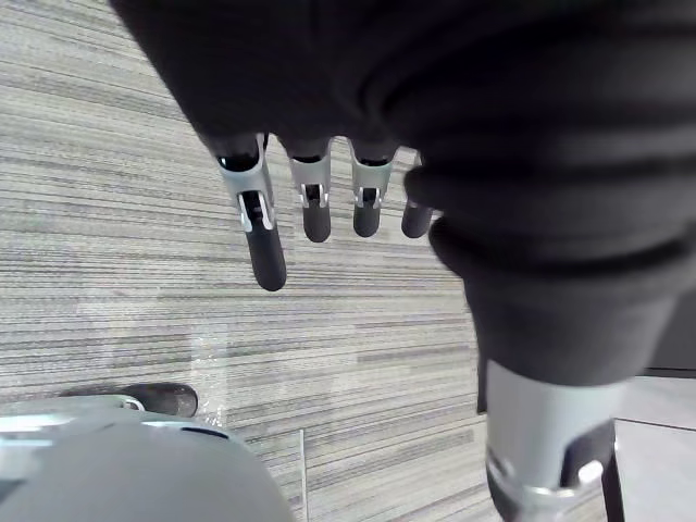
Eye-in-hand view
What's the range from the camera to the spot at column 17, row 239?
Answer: approx. 0.472 m
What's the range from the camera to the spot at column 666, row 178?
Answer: approx. 0.046 m
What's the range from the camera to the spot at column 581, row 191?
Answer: approx. 0.047 m
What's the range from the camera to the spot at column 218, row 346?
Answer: approx. 0.573 m
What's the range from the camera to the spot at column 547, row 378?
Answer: approx. 0.069 m
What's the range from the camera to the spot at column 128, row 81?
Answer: approx. 0.557 m
